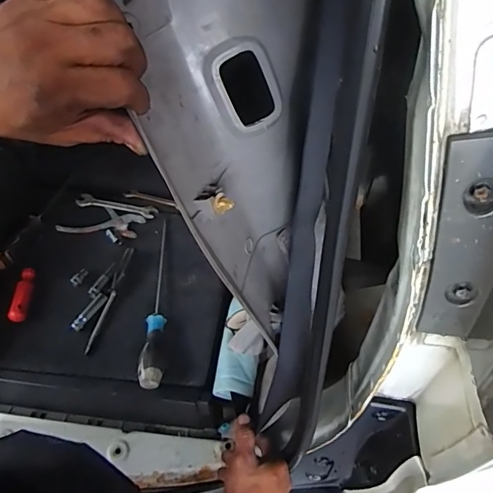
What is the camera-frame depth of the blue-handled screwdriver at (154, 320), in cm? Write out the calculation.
Edges: (163, 220), (152, 389)
Actual size across the line of sight ≈ 25.9 cm
Size in pixels = √((163 − 152)² + (389 − 220)²) = 169 px
Focal length ≈ 440 px
Distance = focal length × actual size ÷ size in pixels = 440 × 25.9 ÷ 169 = 67.4 cm
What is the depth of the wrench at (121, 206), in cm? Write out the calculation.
Edges: (77, 199), (157, 213)
Actual size across the line of sight ≈ 14.6 cm
Size in pixels = √((157 − 77)² + (213 − 199)²) = 81 px
Distance = focal length × actual size ÷ size in pixels = 440 × 14.6 ÷ 81 = 79.3 cm
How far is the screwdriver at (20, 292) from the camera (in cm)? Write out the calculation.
Edges: (31, 268), (14, 322)
Actual size across the line of sight ≈ 8.7 cm
Size in pixels = √((31 − 14)² + (322 − 268)²) = 57 px
Distance = focal length × actual size ÷ size in pixels = 440 × 8.7 ÷ 57 = 67.2 cm
